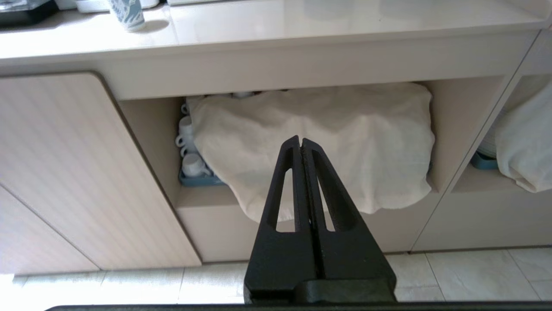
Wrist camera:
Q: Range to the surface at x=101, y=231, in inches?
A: Approximately 35.5 inches
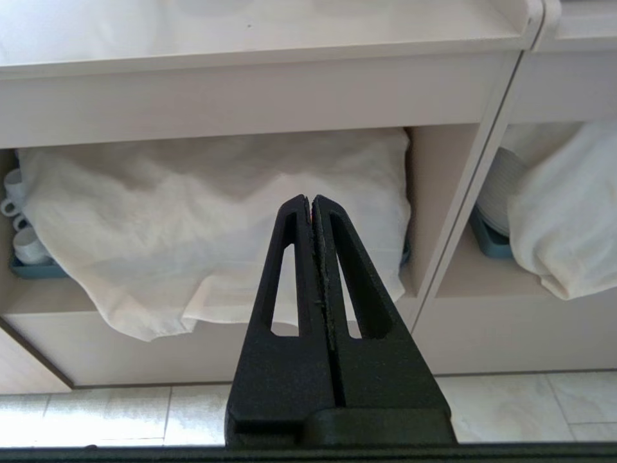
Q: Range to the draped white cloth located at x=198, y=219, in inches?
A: Approximately 28.4 inches
